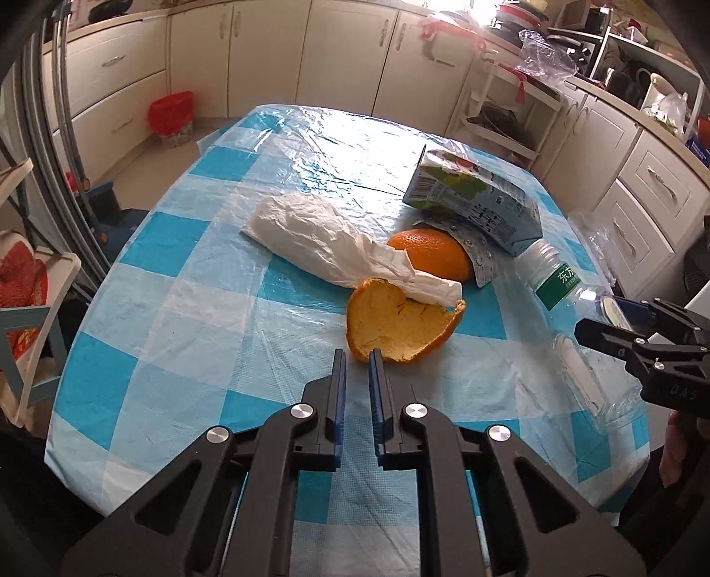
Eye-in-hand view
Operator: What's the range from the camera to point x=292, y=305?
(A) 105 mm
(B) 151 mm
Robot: B
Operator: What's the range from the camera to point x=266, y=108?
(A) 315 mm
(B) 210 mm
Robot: A
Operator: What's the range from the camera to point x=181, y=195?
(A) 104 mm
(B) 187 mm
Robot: B
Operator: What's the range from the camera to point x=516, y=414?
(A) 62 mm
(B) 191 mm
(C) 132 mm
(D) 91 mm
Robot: C
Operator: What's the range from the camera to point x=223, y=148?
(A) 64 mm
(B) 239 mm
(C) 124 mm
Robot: B
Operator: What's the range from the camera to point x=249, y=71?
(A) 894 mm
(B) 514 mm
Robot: A
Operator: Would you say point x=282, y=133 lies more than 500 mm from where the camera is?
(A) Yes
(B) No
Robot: B
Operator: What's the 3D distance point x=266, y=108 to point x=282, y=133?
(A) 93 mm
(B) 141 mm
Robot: A
